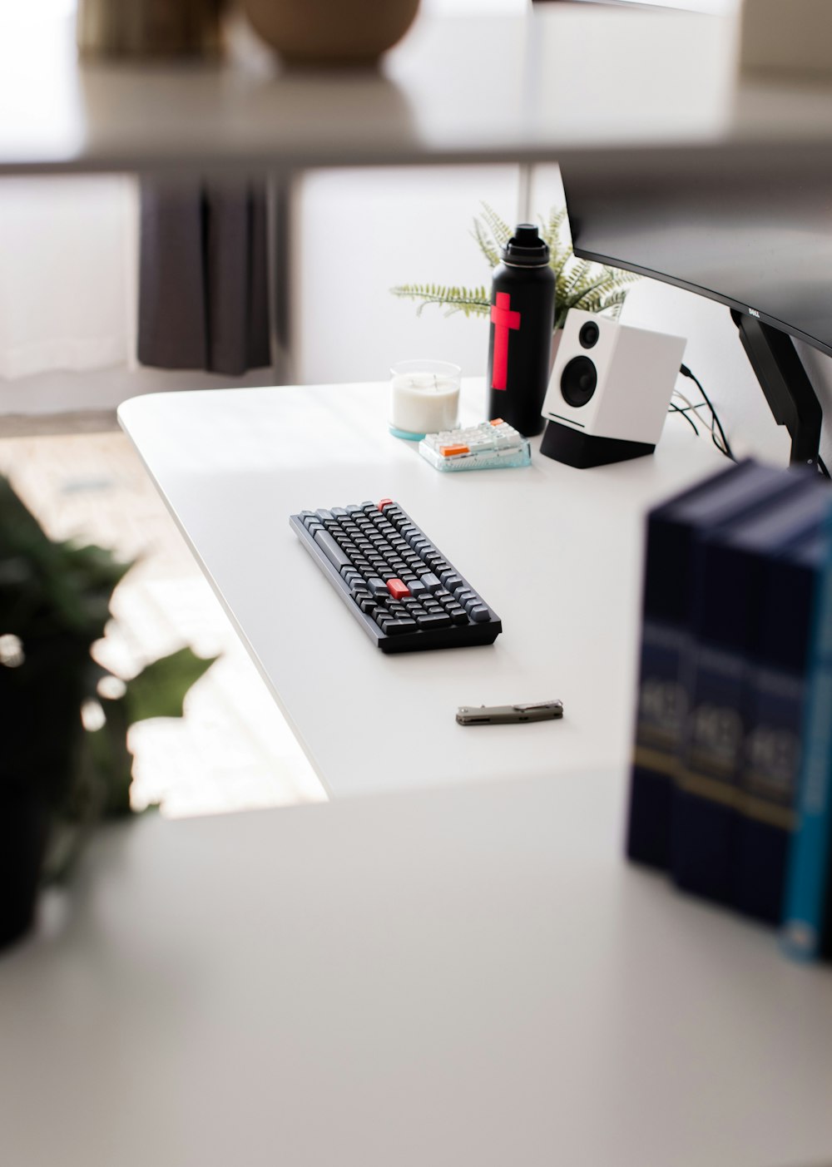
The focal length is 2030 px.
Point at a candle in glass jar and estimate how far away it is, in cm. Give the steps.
Pixel: (423, 397)
Opposite edges: (403, 437), (441, 361)
Size in pixels = √((441 − 403)² + (437 − 361)²) = 85 px
Actual size ≈ 11.3 cm
Distance = focal length × actual size / size in pixels = 2030 × 11.3 / 85 = 269.9 cm
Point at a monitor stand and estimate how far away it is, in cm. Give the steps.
Pixel: (783, 385)
Opposite edges: (734, 309), (819, 468)
Size in pixels = √((819 − 734)² + (468 − 309)²) = 180 px
Actual size ≈ 22.4 cm
Distance = focal length × actual size / size in pixels = 2030 × 22.4 / 180 = 252.6 cm
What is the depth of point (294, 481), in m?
2.563
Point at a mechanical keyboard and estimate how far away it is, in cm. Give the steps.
Pixel: (394, 578)
Opposite edges: (306, 510), (490, 643)
Size in pixels = √((490 − 306)² + (643 − 510)²) = 227 px
Actual size ≈ 25.0 cm
Distance = focal length × actual size / size in pixels = 2030 × 25.0 / 227 = 223.6 cm
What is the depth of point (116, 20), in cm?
151.4
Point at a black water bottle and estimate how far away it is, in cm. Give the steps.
Pixel: (521, 333)
Opposite edges: (516, 428), (527, 223)
Size in pixels = √((527 − 516)² + (428 − 223)²) = 205 px
Actual size ≈ 27.2 cm
Distance = focal length × actual size / size in pixels = 2030 × 27.2 / 205 = 269.3 cm
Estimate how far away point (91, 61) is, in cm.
152.4
